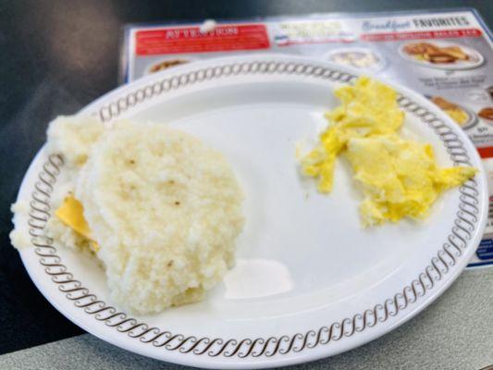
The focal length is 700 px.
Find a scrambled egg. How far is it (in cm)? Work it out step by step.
Pixel: (379, 156)
Endpoints: (333, 110), (429, 206)
Apparent span = √((429 − 333)² + (206 − 110)²) = 136 px
True span ≈ 8.8 cm
Distance = focal length × true span ÷ apparent span = 700 × 8.8 ÷ 136 = 45.3 cm
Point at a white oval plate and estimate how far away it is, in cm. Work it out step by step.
Pixel: (281, 233)
Endpoints: (18, 226), (485, 218)
Apparent span = √((485 − 18)² + (226 − 218)²) = 467 px
True span ≈ 28.4 cm
Distance = focal length × true span ÷ apparent span = 700 × 28.4 ÷ 467 = 42.6 cm
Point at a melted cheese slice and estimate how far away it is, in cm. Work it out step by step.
Pixel: (75, 218)
Endpoints: (64, 199), (97, 250)
Apparent span = √((97 − 64)² + (250 − 199)²) = 61 px
True span ≈ 3.6 cm
Distance = focal length × true span ÷ apparent span = 700 × 3.6 ÷ 61 = 41.3 cm
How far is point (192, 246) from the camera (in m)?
0.393
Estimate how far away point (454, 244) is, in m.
0.411
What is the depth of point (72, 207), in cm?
41.8
